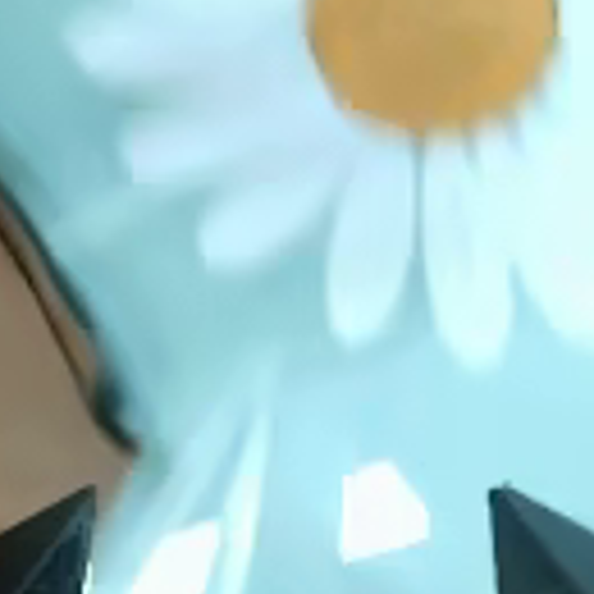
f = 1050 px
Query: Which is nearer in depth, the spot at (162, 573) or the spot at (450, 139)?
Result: the spot at (450, 139)
